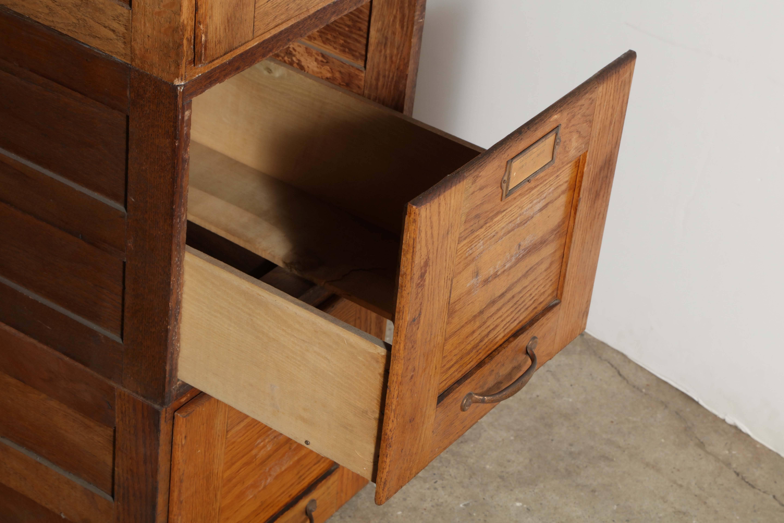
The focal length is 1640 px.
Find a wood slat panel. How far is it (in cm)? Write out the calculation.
Pixel: (507, 271)
Edges: (440, 390), (578, 158)
Size in pixels = √((578 − 440)² + (390 − 158)²) = 270 px
Real size ≈ 25.5 cm
Depth = focal length × real size ÷ size in pixels = 1640 × 25.5 ÷ 270 = 154.9 cm
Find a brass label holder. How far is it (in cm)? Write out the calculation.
Pixel: (530, 162)
Edges: (501, 194), (560, 132)
Size in pixels = √((560 − 501)² + (194 − 132)²) = 86 px
Real size ≈ 7.7 cm
Depth = focal length × real size ÷ size in pixels = 1640 × 7.7 ÷ 86 = 146.8 cm
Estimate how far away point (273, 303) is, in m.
1.496
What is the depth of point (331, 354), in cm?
148.3
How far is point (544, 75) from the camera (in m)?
2.316
